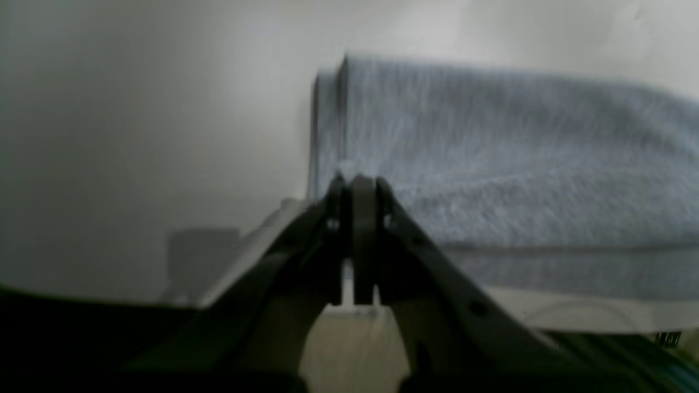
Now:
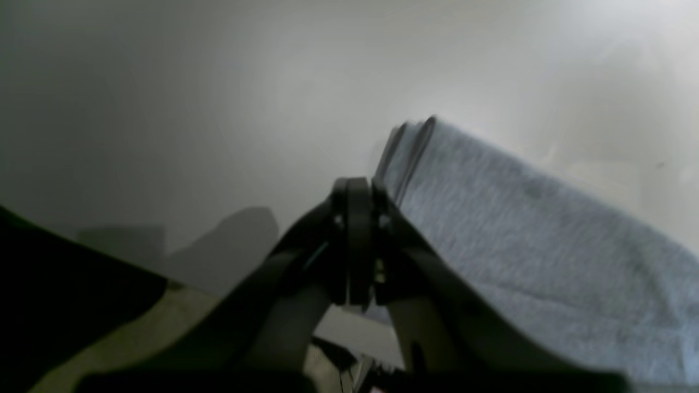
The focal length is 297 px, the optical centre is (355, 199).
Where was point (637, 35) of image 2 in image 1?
out of view
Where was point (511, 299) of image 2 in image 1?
[502, 221]
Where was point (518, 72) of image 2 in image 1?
out of view
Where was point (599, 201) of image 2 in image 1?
[580, 75]
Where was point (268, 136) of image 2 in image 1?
[188, 144]
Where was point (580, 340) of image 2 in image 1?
[595, 240]
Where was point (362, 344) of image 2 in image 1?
[360, 313]
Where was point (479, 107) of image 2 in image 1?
[400, 18]
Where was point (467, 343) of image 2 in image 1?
on the gripper
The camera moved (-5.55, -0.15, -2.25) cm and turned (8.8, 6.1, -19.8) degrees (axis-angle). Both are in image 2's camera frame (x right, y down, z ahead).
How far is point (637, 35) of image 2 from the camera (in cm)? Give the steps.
Same point in image 1: out of view, so can't triangulate
Estimated depth ~ 24.7 cm
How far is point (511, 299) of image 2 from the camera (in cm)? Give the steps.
Same point in image 1: (502, 221)
Lens distortion: small
With the camera's turn undone = (502, 221) rotated by (-8.8, -6.1, 19.8) degrees = (446, 308)
Disparity in x = 446 - 511 = -65 px
Pixels from centre = 446 - 355 = 91 px
Depth = (focal length * move right - pixels from centre * move ahead) / disparity = (297 * (-5.55) - 91 * (-2.25)) / (-65) = (-1648.35 - (-204.75)) / (-65) = -1443.6 / (-65) = 22.2 cm
